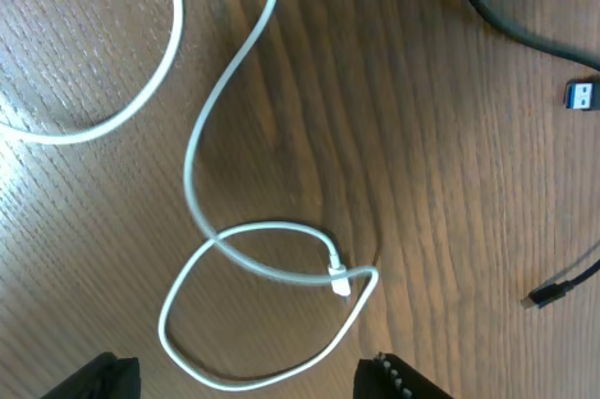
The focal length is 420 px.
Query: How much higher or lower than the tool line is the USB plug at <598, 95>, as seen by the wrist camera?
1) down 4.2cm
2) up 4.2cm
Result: 2)
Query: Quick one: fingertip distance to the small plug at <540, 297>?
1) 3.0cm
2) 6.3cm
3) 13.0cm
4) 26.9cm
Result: 4)
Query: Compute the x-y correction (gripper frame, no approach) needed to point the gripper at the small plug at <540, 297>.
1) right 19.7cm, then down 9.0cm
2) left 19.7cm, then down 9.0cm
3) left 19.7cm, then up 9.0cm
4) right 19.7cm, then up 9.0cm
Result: 1)
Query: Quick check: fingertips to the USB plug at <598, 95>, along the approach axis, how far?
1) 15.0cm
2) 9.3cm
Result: 1)
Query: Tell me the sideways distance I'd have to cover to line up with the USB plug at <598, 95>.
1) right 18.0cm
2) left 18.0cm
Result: 1)
